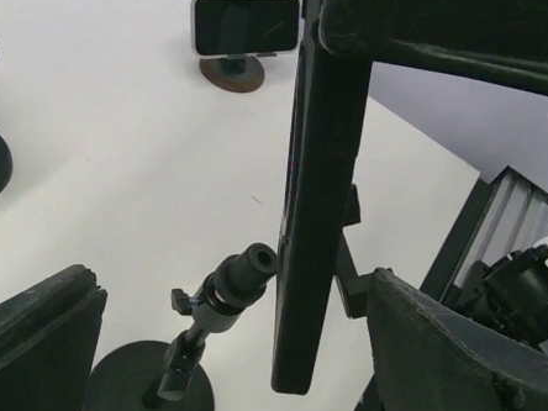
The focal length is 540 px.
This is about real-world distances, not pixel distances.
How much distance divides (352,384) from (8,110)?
472 mm

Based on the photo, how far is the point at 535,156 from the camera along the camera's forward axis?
0.782 meters

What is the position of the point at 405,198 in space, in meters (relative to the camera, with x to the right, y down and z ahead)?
(0.171, -0.009, 0.712)

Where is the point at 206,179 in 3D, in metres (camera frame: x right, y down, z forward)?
(-0.079, -0.030, 0.618)

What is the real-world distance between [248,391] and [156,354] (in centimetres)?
9.2

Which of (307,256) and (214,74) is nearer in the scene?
(307,256)

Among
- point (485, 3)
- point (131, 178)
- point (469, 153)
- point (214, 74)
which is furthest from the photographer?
point (469, 153)

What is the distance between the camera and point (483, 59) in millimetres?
98

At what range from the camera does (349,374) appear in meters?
0.530

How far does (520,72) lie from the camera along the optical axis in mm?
98

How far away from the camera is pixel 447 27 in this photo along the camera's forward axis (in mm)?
96

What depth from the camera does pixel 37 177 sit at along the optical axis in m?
0.546

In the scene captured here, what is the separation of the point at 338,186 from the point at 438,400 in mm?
50

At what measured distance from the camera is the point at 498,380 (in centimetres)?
7.4

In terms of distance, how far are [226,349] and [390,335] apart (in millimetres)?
400

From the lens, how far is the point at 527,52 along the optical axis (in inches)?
3.86

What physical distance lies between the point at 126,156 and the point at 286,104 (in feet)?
0.820

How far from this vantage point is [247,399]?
0.480 m

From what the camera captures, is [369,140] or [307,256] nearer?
[307,256]

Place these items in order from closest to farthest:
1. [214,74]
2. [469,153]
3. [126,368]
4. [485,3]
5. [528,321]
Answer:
1. [485,3]
2. [126,368]
3. [528,321]
4. [214,74]
5. [469,153]

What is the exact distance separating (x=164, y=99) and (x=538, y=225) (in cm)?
54.2

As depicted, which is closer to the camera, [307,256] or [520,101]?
[307,256]

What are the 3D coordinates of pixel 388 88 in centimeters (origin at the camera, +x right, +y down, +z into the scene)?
(17.4, -18.0, 83.7)
